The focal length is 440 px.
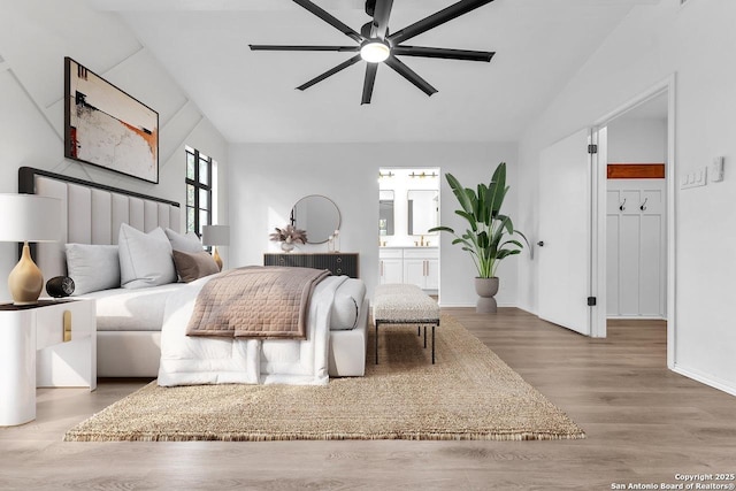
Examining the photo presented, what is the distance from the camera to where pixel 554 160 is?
4703mm

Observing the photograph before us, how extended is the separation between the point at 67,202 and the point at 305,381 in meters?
1.93

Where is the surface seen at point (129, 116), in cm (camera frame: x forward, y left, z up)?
(364, 198, 107)

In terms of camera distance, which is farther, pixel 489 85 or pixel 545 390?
pixel 489 85

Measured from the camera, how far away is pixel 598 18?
3.64 metres

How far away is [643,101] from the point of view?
333 cm

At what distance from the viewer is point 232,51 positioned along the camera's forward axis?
13.5 ft

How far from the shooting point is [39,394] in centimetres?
229

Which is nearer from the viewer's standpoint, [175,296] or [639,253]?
[175,296]

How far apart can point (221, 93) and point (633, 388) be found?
4.63 meters

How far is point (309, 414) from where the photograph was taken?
197 cm

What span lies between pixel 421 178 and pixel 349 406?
20.5 ft

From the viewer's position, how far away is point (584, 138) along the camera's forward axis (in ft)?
13.6

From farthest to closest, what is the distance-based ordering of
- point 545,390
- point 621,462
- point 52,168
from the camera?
point 52,168, point 545,390, point 621,462

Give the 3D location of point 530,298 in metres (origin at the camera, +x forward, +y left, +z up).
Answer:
(5.55, -2.05, -0.67)

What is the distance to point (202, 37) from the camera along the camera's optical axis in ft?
12.9

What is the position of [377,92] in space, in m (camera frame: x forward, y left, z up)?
(4.91, -0.11, 1.71)

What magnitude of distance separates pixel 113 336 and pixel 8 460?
1.00 metres

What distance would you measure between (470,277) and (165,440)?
193 inches

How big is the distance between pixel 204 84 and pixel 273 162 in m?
1.63

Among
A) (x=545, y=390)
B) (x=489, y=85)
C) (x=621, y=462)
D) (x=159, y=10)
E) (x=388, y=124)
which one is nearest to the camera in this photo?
(x=621, y=462)

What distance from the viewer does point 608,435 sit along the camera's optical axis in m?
1.78

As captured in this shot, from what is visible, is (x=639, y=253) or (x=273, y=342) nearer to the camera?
(x=273, y=342)
